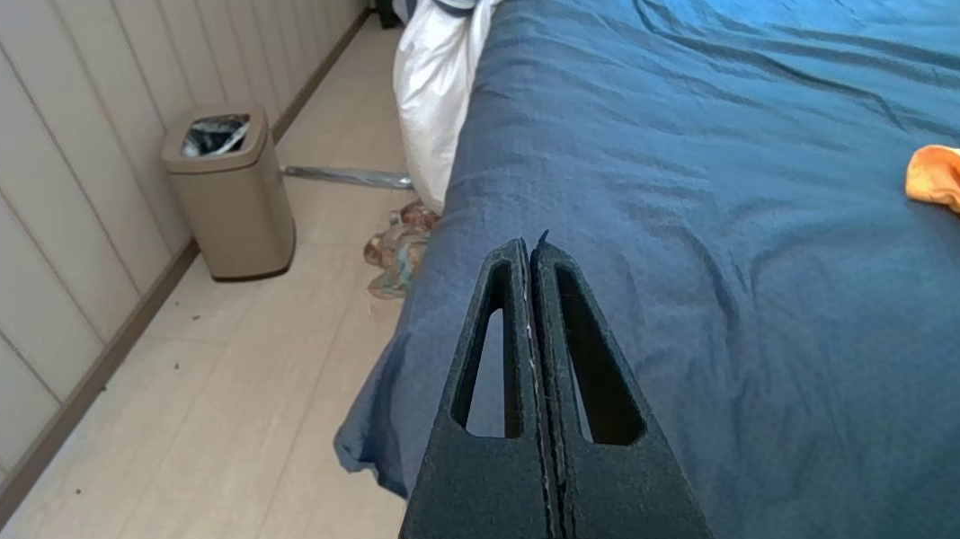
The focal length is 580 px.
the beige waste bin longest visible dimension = 306 millimetres
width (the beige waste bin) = 162 millimetres
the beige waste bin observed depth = 928 millimetres
